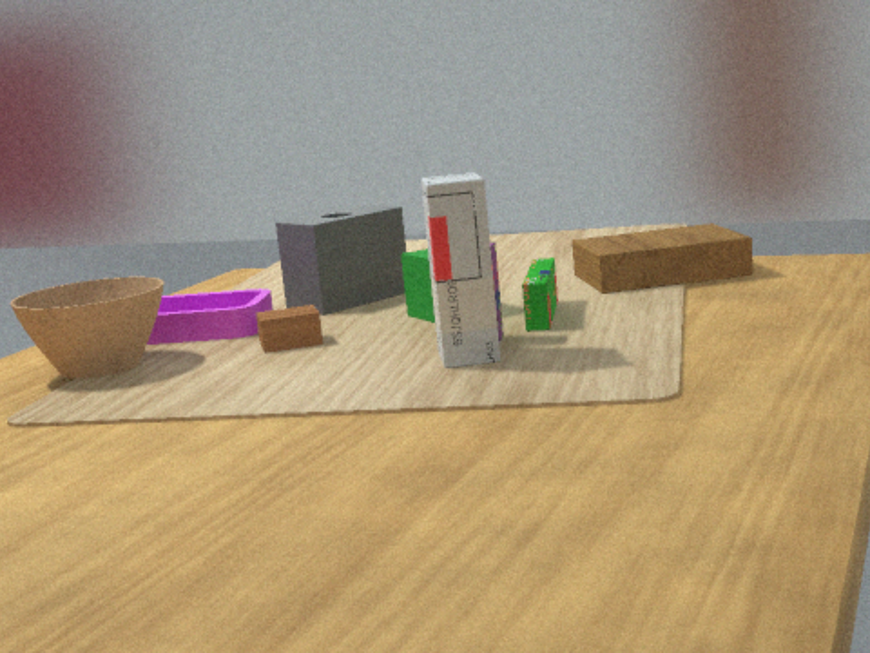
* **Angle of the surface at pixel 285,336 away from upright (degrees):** 0
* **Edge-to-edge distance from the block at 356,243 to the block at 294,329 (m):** 0.072
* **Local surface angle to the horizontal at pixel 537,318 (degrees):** 90
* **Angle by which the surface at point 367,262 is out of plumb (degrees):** 0
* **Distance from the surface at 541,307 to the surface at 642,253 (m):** 0.145
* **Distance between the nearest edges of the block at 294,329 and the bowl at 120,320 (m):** 0.069
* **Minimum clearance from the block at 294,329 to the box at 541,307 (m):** 0.149
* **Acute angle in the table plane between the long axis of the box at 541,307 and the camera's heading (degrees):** 10
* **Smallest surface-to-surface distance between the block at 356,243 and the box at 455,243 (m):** 0.190
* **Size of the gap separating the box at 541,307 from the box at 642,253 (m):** 0.038
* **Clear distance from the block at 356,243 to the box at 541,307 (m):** 0.138
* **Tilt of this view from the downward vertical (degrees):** 77
